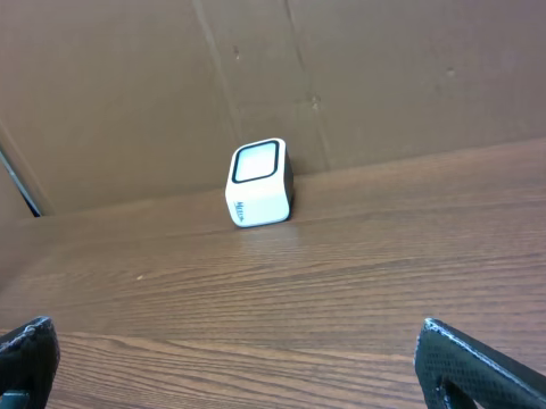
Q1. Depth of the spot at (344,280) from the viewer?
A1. Approximately 15.4 inches.

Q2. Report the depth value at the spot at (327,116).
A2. Approximately 23.9 inches.

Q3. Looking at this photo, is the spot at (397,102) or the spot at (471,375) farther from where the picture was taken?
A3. The spot at (397,102).

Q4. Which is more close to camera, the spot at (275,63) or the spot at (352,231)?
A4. The spot at (352,231).

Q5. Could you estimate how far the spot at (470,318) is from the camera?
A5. Approximately 12.2 inches.

